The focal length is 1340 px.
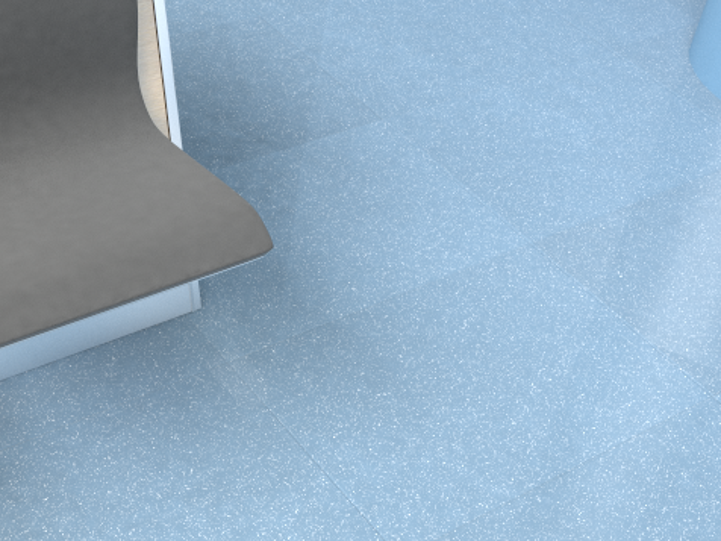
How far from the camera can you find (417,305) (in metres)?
2.54

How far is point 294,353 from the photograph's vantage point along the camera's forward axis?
2381mm

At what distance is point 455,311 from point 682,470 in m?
0.51

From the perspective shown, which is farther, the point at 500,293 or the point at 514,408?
the point at 500,293

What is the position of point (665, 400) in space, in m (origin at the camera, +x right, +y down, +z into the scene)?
(0.55, 0.24, 2.44)

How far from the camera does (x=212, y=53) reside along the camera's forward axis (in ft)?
10.2

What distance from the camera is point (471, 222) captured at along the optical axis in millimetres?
2768

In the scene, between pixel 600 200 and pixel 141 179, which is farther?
pixel 600 200

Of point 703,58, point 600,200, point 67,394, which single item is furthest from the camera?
point 703,58

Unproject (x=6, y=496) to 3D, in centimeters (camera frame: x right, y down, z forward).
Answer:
(-54, 35, 203)

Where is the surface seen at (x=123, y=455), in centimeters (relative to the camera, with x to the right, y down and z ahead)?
(-38, 30, 213)

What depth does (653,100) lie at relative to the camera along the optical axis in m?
3.26

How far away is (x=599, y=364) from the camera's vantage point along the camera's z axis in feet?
8.17

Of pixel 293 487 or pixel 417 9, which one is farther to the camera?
pixel 417 9

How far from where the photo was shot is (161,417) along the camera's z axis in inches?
87.0

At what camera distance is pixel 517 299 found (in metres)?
2.60

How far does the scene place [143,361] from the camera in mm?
2306

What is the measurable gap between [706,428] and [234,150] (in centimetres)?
111

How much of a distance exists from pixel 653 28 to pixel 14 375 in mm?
2044

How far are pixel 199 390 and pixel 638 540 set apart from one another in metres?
0.76

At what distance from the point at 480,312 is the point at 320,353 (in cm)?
35

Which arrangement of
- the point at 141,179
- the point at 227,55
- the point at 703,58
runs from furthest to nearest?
the point at 703,58
the point at 227,55
the point at 141,179

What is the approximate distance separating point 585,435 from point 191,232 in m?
0.82
